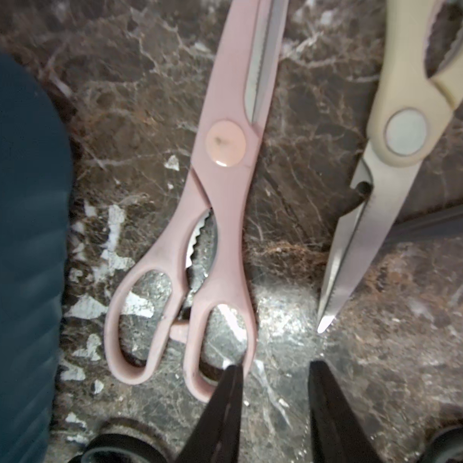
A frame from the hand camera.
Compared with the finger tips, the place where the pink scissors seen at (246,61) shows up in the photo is higher.
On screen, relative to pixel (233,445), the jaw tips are higher.
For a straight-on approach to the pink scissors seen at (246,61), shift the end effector 1 centimeter to the left and 10 centimeters up.
